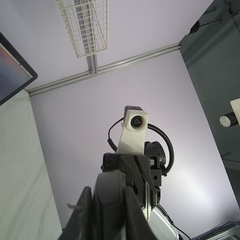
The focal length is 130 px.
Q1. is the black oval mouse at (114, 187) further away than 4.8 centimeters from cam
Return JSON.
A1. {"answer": true}

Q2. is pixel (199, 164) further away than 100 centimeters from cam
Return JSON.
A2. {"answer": false}

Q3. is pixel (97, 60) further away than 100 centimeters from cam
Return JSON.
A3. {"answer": false}

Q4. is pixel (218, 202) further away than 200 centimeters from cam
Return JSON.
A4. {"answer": false}

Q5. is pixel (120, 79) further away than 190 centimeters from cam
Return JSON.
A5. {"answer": false}

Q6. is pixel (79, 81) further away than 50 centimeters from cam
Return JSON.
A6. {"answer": true}

